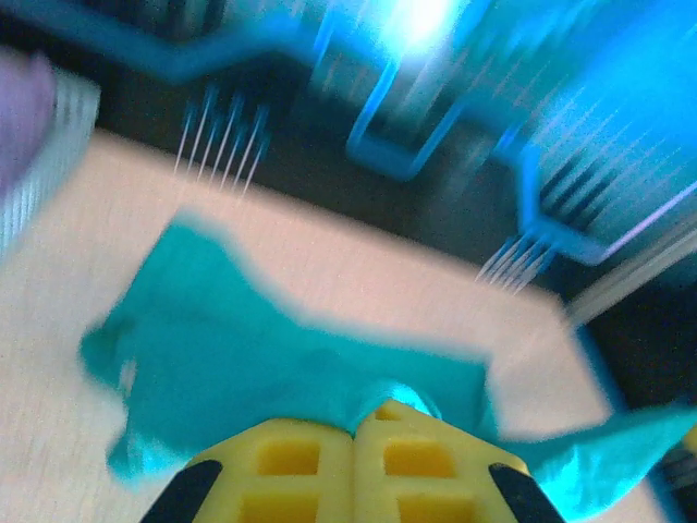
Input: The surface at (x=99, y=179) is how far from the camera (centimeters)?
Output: About 56.2 centimeters.
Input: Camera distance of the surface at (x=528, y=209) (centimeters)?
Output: I'd estimate 76.7 centimeters.
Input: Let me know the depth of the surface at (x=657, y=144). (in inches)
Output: The camera is 26.8 inches from the surface at (x=657, y=144).
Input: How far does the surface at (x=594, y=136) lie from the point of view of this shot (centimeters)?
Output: I'd say 66.8 centimeters.
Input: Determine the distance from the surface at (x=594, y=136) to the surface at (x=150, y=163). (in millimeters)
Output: They're about 688 millimeters apart.
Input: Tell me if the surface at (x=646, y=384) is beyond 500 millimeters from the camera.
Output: yes
